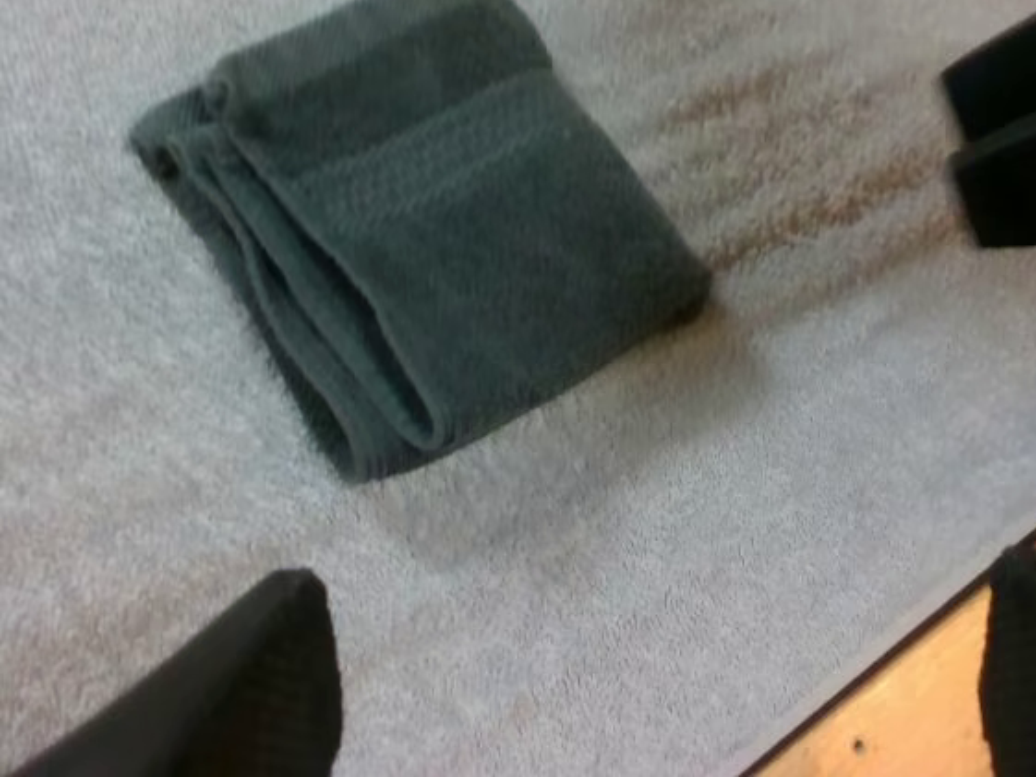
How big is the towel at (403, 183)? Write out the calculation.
True size ≈ 15.6 cm
Edges: (305, 26), (540, 400)
Size in pixels = √((540 − 305)² + (400 − 26)²) = 442 px
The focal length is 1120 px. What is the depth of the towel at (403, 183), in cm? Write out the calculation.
Depth = focal length × true size ÷ size in pixels = 1120 × 15.6 ÷ 442 = 39.5 cm
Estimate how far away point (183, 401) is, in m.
0.358
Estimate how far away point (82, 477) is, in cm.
34.1
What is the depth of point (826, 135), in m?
0.492
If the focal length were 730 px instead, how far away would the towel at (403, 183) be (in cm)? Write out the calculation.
Depth = focal length × true size ÷ size in pixels = 730 × 15.6 ÷ 442 = 25.8 cm
